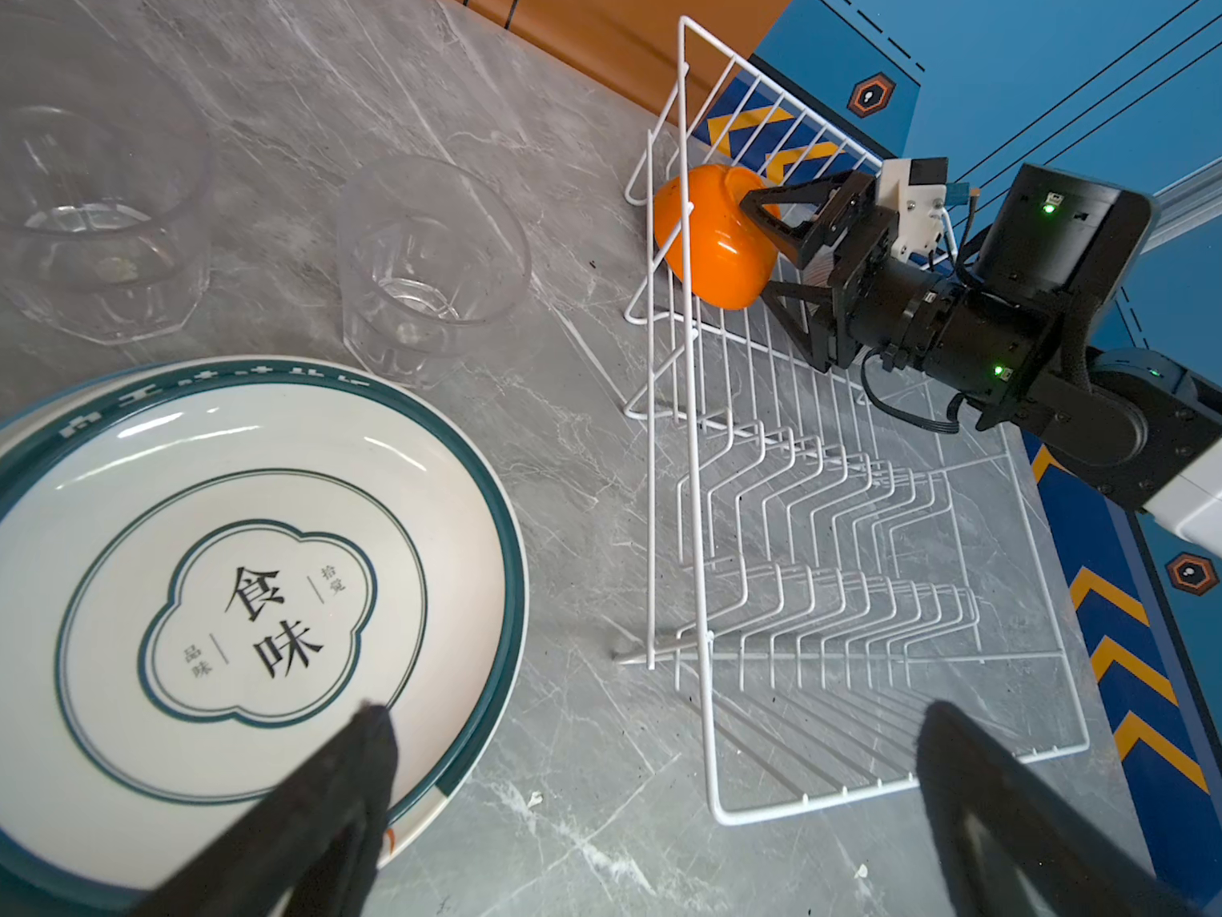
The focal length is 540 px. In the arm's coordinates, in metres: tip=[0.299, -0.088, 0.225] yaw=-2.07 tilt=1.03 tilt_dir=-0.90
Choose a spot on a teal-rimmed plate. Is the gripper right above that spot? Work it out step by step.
Teal-rimmed plate: at (77, 470)
Going straight down, the gripper lands at: (424, 721)
Error right in the picture: about -0.133 m
Error up in the picture: about 0.077 m
Picture right, in the arm's axes = (cos(yaw), sin(yaw)) = (cos(-2.07), sin(-2.07)) = (-0.479, -0.878)
Picture up, in the arm's axes = (-sin(yaw), cos(yaw)) = (0.878, -0.479)
Move = error right * picture right + error up * picture up = -0.133 * (-0.479, -0.878) + 0.077 * (0.878, -0.479) = (0.131, 0.080) m
Goal = tip + move = (0.299, -0.088) + (0.131, 0.080) = (0.430, -0.008) m
Length of the move = sqrt(0.131^2 + 0.080^2) = 0.153 m
Lined up (within 0.02 m)? 0.153 >= 0.02, so no
